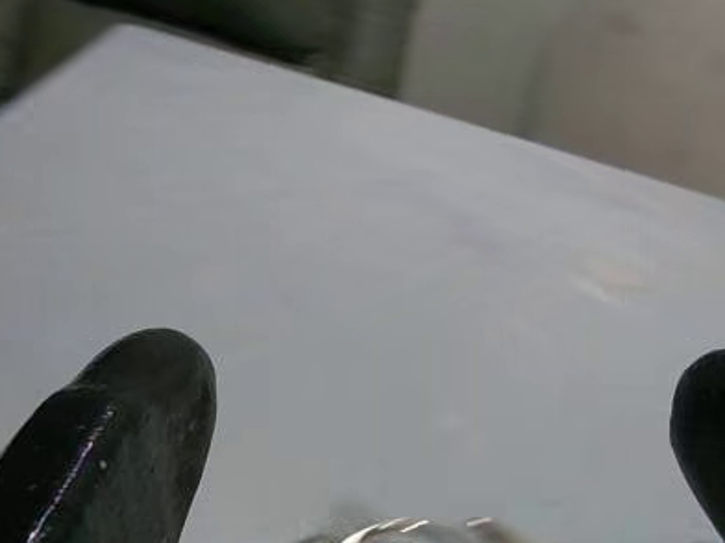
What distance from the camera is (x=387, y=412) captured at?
10.66 inches

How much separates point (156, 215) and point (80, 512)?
32.4cm

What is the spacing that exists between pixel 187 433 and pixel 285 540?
4.69 inches

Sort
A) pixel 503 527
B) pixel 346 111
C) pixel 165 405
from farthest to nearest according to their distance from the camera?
pixel 346 111
pixel 503 527
pixel 165 405

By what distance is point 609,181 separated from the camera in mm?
807

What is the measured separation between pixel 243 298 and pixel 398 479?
11.8 cm

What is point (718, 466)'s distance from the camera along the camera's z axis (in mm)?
91

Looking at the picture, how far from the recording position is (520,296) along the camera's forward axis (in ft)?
1.384

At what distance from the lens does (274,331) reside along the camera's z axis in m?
0.301

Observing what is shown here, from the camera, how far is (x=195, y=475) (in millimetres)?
95

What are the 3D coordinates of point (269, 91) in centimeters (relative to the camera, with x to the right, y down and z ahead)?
(-8.7, -17.3, 74.0)

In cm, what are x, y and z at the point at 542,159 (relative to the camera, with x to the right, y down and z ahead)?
(19.6, -12.1, 81.3)

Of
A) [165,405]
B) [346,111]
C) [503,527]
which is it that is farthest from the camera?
[346,111]

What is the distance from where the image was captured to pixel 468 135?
811 mm

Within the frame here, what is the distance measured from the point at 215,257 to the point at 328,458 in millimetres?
143

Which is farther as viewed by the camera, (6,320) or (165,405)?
(6,320)

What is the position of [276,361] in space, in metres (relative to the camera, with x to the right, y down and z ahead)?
(-0.031, 0.033, 0.282)

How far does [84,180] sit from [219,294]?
120 millimetres

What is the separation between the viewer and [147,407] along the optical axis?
0.078 m

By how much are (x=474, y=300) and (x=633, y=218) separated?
1.264ft

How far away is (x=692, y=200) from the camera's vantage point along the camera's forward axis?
84.5 cm

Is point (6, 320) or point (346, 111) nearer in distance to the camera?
point (6, 320)
